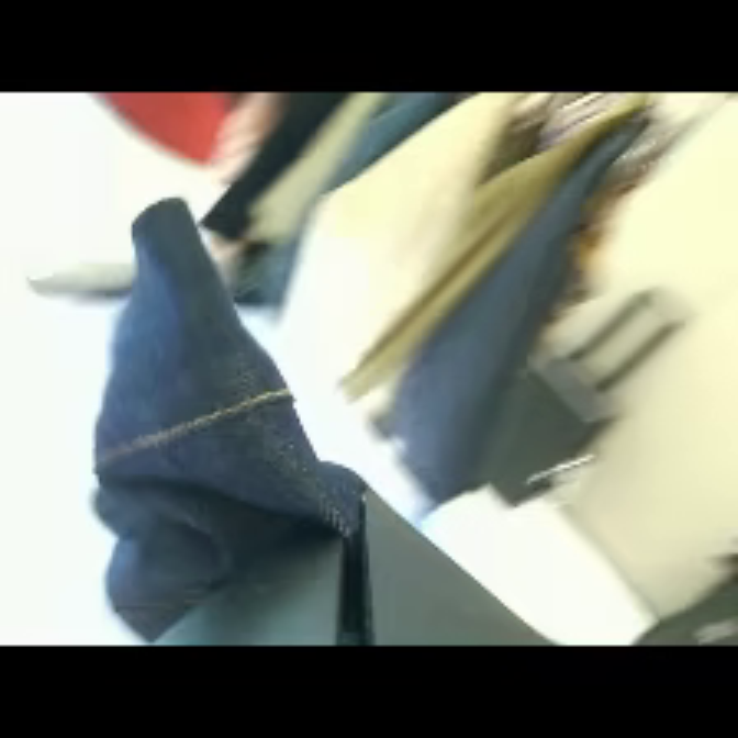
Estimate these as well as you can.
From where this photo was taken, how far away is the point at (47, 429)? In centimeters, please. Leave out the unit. 79.0
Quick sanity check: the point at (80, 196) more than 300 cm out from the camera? No.
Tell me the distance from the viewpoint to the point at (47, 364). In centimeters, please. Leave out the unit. 85.4
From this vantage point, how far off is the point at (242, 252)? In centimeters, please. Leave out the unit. 126.3
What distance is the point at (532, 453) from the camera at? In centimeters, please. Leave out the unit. 148.0
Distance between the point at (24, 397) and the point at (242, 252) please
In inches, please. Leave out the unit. 21.1
